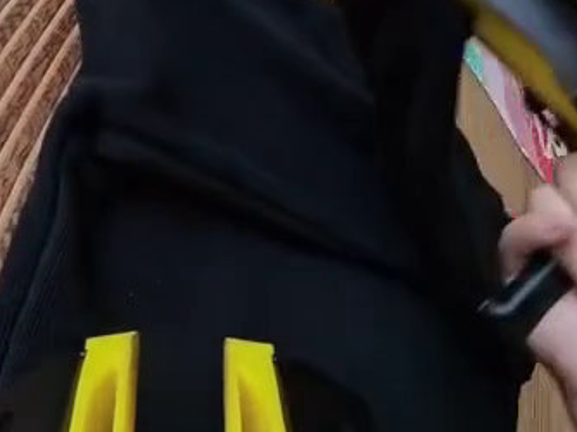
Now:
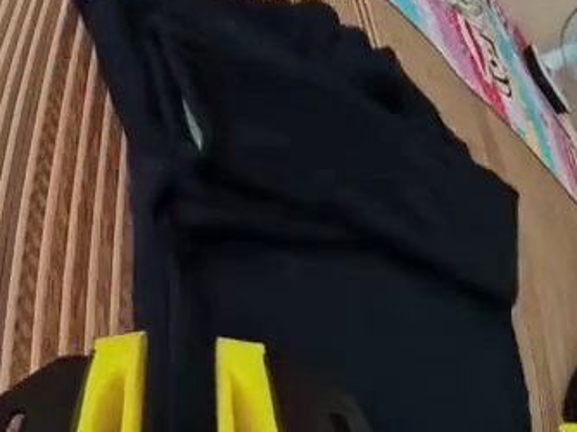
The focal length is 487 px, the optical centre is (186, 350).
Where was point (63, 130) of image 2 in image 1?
[9, 49]
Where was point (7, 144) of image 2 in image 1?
out of view
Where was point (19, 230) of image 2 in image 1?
out of view
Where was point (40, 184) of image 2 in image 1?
out of view
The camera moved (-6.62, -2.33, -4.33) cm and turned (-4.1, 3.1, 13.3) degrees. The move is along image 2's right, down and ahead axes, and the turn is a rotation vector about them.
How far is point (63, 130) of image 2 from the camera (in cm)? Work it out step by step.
Same point in image 1: (9, 49)
Lens distortion: too large to triangulate
Depth by eye ≈ 23.0 cm
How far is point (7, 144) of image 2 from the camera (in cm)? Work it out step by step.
Same point in image 1: out of view, so can't triangulate
Depth by eye ≈ 21.1 cm
